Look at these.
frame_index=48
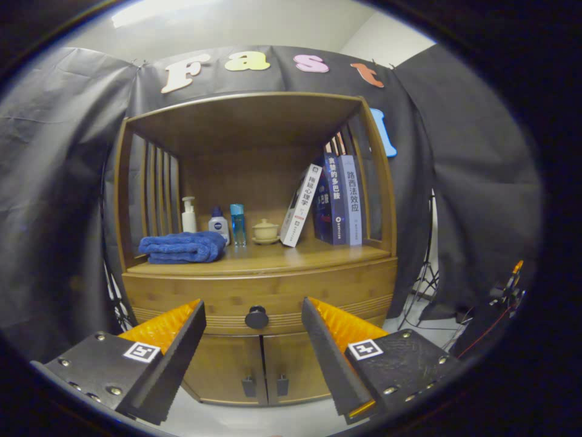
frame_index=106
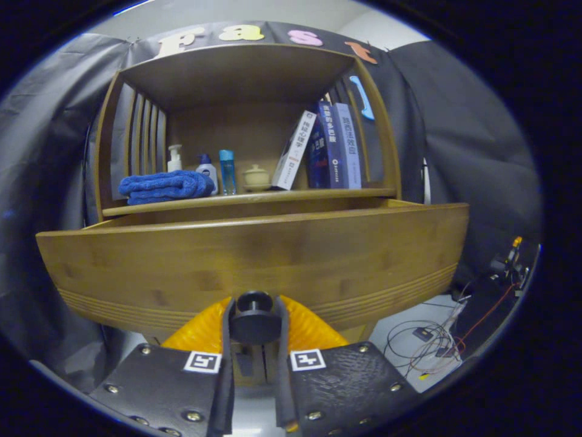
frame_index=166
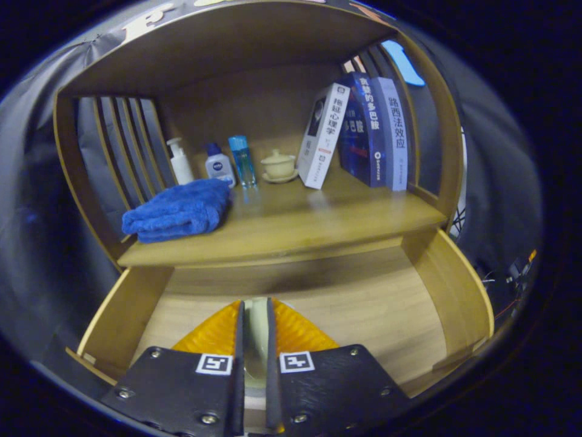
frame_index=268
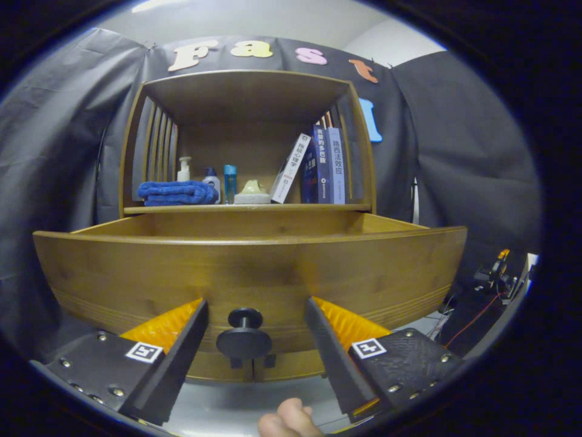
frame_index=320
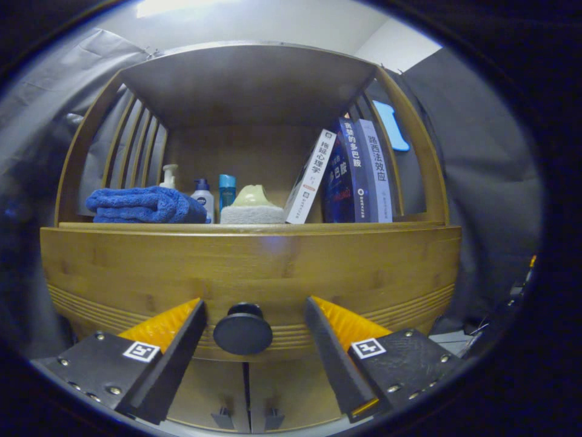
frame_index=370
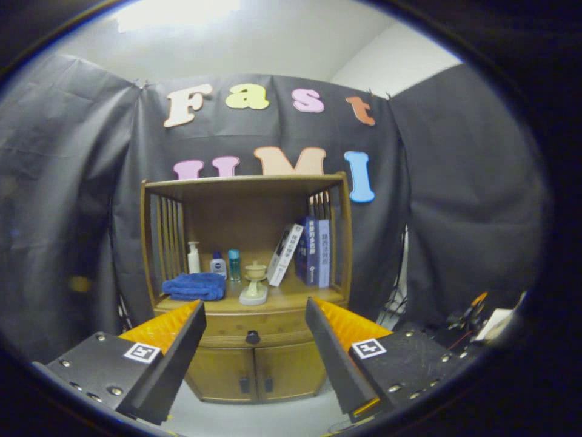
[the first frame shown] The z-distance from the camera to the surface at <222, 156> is 65 centimeters.
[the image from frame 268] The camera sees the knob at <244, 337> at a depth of 10 centimeters.
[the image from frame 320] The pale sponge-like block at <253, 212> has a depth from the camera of 20 centimeters.
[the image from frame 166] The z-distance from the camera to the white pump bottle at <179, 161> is 41 centimeters.
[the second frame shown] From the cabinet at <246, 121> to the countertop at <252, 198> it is 46 centimeters.
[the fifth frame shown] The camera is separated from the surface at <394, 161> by 33 centimeters.
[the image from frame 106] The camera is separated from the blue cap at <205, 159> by 51 centimeters.
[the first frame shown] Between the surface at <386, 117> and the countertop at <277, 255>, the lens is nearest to the countertop at <277, 255>.
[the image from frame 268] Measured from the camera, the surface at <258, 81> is 40 centimeters away.
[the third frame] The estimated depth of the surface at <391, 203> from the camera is 31 centimeters.
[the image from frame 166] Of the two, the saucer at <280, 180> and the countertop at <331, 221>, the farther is the saucer.
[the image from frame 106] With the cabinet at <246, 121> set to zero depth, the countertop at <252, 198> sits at -30 centimeters.
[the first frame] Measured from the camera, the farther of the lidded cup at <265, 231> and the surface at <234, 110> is the lidded cup at <265, 231>.
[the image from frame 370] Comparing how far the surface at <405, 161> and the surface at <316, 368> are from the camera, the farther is the surface at <405, 161>.
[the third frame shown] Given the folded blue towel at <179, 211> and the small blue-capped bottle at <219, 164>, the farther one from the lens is the small blue-capped bottle.
